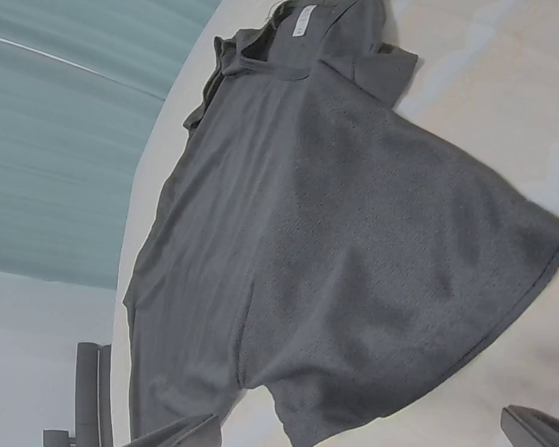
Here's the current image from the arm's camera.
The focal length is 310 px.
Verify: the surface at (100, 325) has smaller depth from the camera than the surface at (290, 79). No
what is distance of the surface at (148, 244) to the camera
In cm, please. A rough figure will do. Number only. 55
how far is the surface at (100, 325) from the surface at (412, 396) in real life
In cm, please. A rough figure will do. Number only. 260
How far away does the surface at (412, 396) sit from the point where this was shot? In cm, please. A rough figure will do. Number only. 9
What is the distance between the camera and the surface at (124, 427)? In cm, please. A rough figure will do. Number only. 54
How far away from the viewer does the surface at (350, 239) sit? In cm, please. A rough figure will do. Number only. 13
